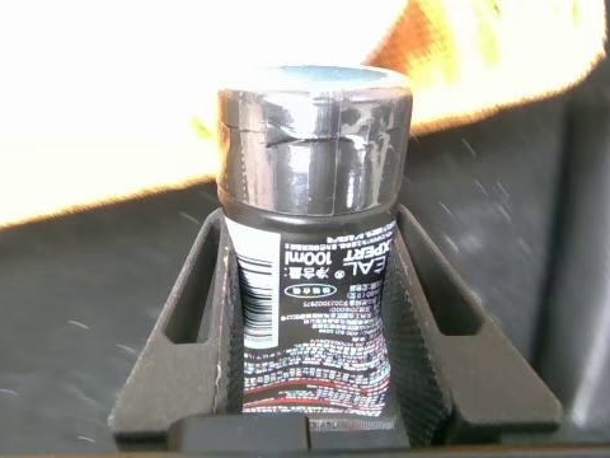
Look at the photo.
Question: The black tube located at (310,229) — depth? Answer in a sentence.
Answer: The range from the camera to the black tube located at (310,229) is 9.0 cm.

Question: Say which is nearer to the lens: point (145,195) or point (267,220). Answer in a sentence.
Answer: Of the two, point (145,195) and point (267,220), the one nearest the camera is point (267,220).

Question: Is point (372,164) at a shallower depth than point (587,194)? Return a boolean.
Answer: True

Question: Along the viewing direction, how far away is point (0,263)? Answer in a sentence.
Answer: The distance between the camera and point (0,263) comes out to 24.0 cm.

Question: is point (567,117) further away than 50 cm from cam
Return a boolean.
Answer: False

Question: I want to know how far point (581,429) is from the camera. Answer in a sentence.
Answer: The distance between the camera and point (581,429) comes out to 26.5 cm.

Question: Give the 3D distance separating point (145,195) and the black tube located at (310,229). Answer in a sentence.
Answer: As the crow flies, point (145,195) to the black tube located at (310,229) is 18.2 cm.

